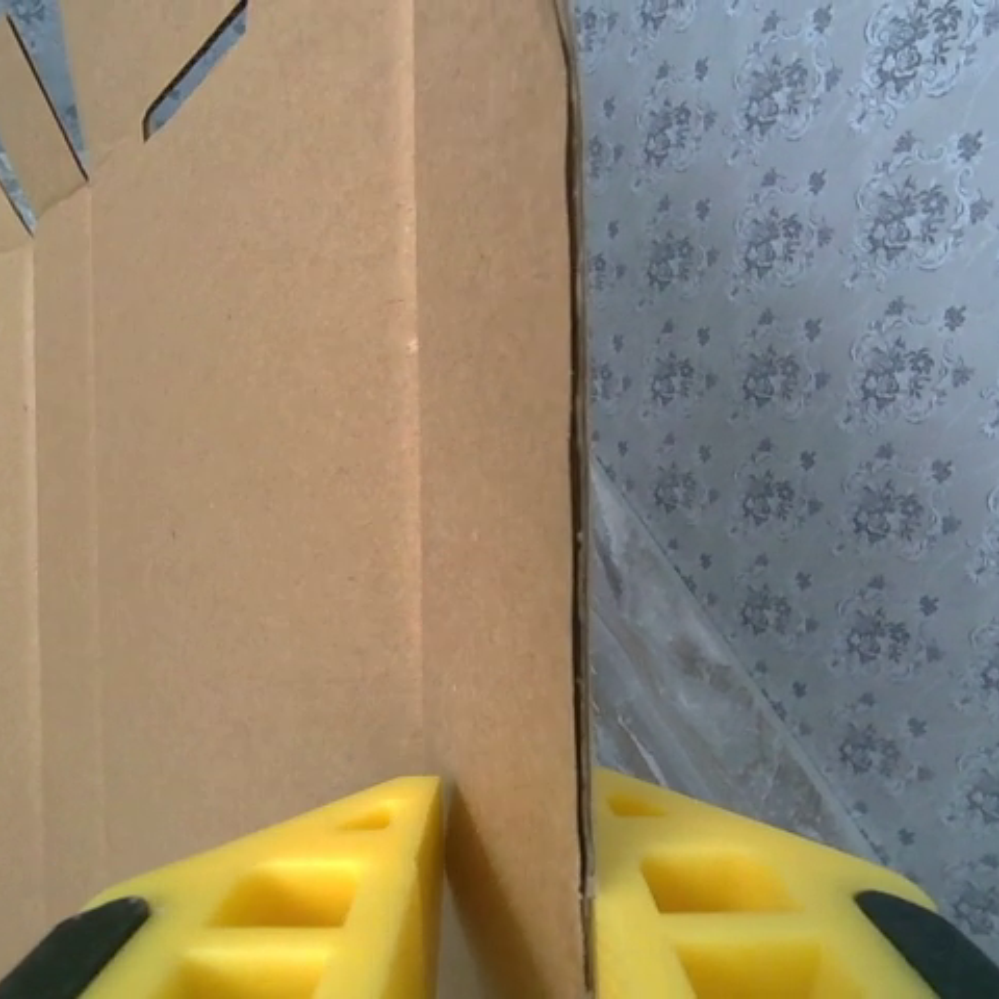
[INFO] the cardboard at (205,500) forward distance from tips along the gripper's axis (centimetres): 8
[INFO] side shift to align with the cardboard (centimetres): 6 left
